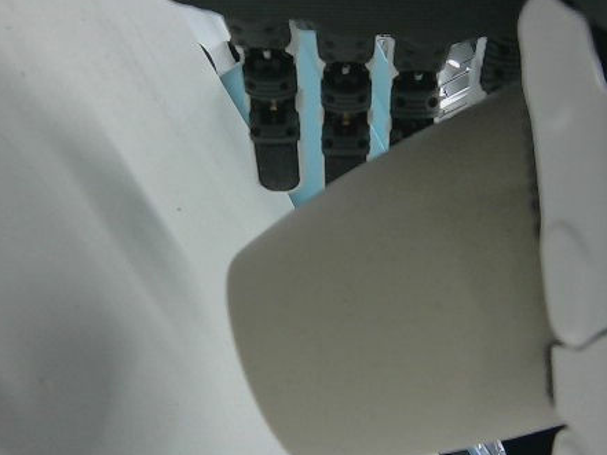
Tell me how far into the scene the spot at (x=134, y=298) sits, measured from the camera.
Answer: Somewhere near 8.9 inches.
depth of the spot at (x=211, y=190)
Answer: Roughly 13.9 inches from the viewpoint.
what is distance of the spot at (x=527, y=393) to the camera
Answer: 4.3 inches, roughly.
